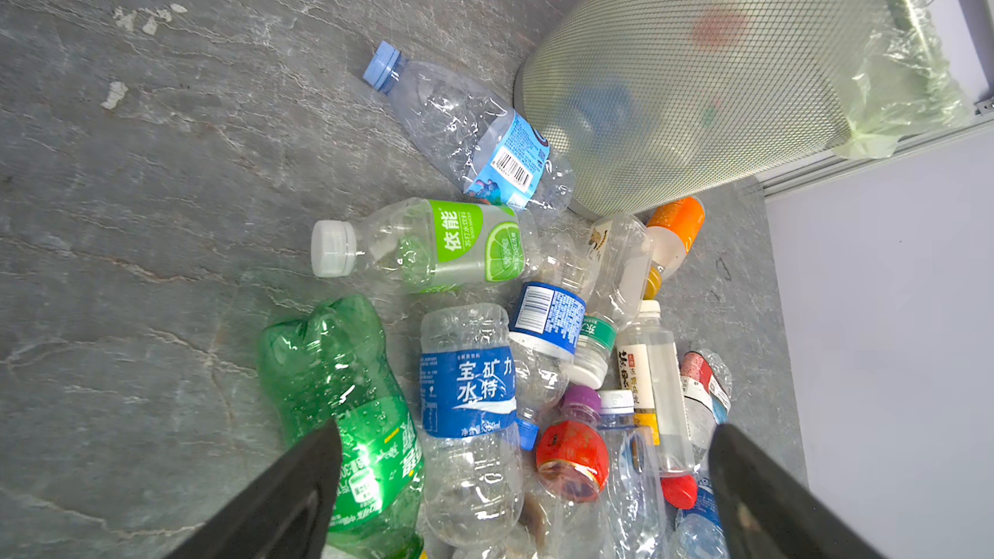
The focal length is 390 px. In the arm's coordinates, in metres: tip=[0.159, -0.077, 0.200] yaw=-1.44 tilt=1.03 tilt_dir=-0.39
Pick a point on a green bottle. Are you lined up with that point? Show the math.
Green bottle: at (324, 370)
Spot straight below the gripper: (302, 421)
Offset right in the image ≈ -0.008 m (measured parallel to the ground, though from here the point appears right of the landing spot)
Offset up in the image ≈ 0.023 m
Image right, in the arm's axes = (cos(yaw), sin(yaw)) = (cos(-1.44), sin(-1.44)) = (0.130, -0.991)
Image up, in the arm's axes = (-sin(yaw), cos(yaw)) = (0.991, 0.130)
Move = offset right · image right + offset up · image up = -0.008 · (0.130, -0.991) + 0.023 · (0.991, 0.130) = (0.022, 0.011) m
Target = tip + move = (0.159, -0.077) + (0.022, 0.011) = (0.181, -0.066) m
Length of the move = √(0.022² + 0.011²) = 0.025 m
Lined up (within 0.02 m)? 0.025 ≥ 0.02, so no
